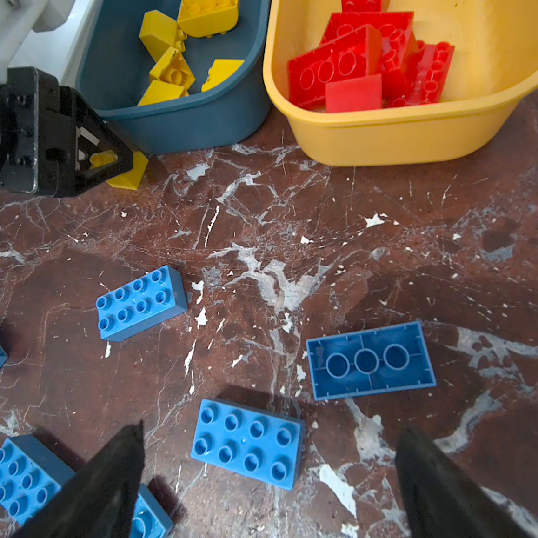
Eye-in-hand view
Placing a thin print of this photo face down on a lightbox and looking down through the paper, which side would the yellow tub located at [409, 135] appear on: right or left?
a. right
b. left
Answer: b. left
Moving sideways at a steady speed, the yellow tub located at [409, 135] would exit the picture quickest by heading which way, right or left?
a. left
b. right
Answer: b. right
In a left-to-right scan of the image, is the stray yellow lego located at [131, 178] met before or after the midpoint?
a. before
b. after
Answer: a. before
From the middle of the image, which direction, right or left, should a sideways sweep go so that it reaches the border having never met the stray yellow lego located at [131, 178]?
a. left
b. right
Answer: b. right
